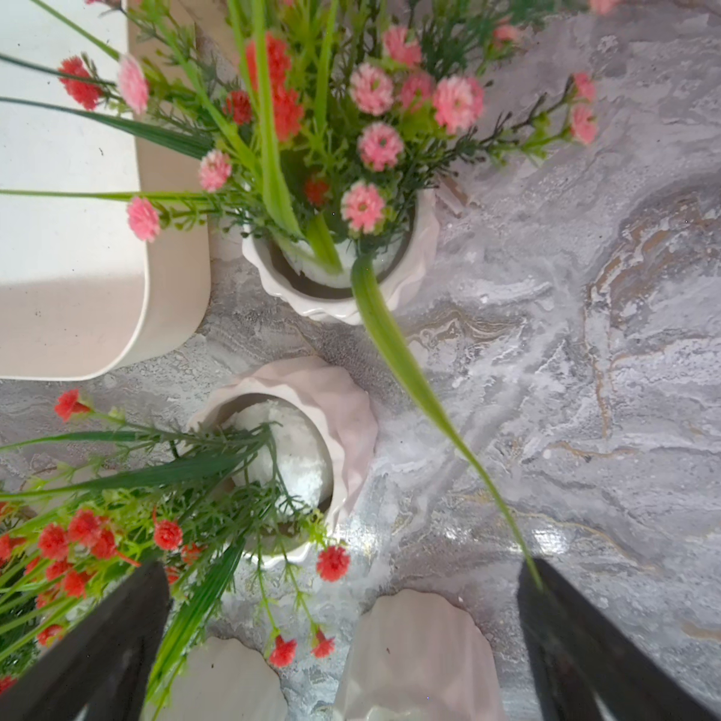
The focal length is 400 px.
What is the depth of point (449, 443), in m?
0.247
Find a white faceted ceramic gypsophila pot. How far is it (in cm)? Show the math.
Pixel: (322, 409)
Opposite edges: (239, 377), (367, 473)
Size in the image = sqrt((367 - 239)**2 + (473 - 377)**2) = 160 px
Physical size ~ 7.8 cm
Depth = focal length * physical size / size in the image = 400 * 7.8 / 160 = 19.5 cm
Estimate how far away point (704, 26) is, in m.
0.201
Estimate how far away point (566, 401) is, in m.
0.230
